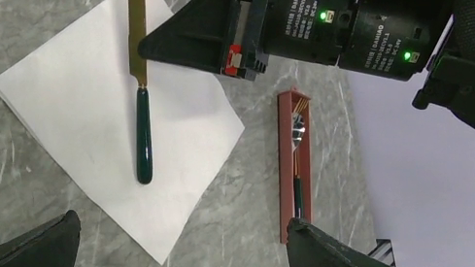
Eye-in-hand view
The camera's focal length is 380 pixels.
> Horizontally speaking, is the napkin at <83, 110> right of the tool tip?
no
> Looking at the image, does the knife at <136, 3> sit to the right of the end effector?
no
> Left or right: where is the tray at <285, 185> relative to the jaws?
right
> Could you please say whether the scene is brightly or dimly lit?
Fairly brightly lit
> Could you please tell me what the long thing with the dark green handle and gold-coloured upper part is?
It is a table knife.
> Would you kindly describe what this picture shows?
A black robotic gripper is over a grey marbled table with a knife on a white napkin and a narrow reddish tray of cutlery beside it.
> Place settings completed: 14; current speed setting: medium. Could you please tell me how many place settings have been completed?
14 place settings
